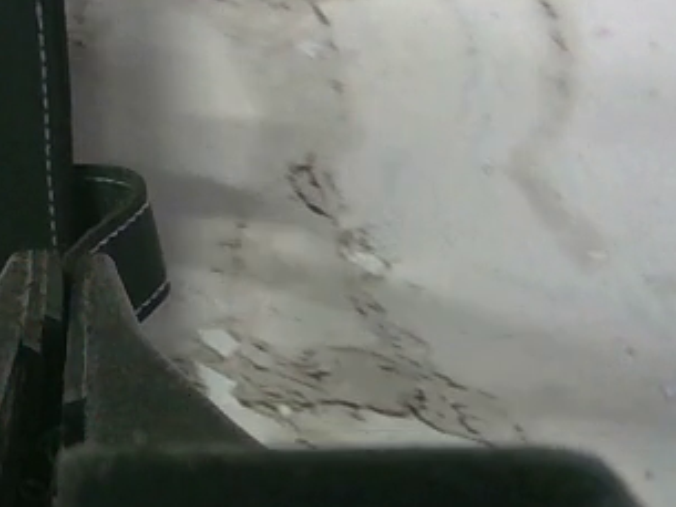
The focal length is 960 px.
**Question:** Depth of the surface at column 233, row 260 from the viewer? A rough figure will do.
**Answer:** 21 cm

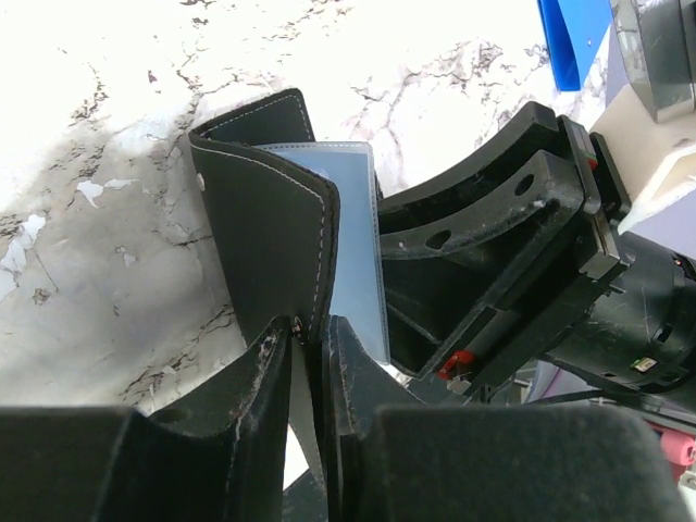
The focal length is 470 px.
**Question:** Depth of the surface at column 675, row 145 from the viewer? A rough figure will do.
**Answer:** 13 cm

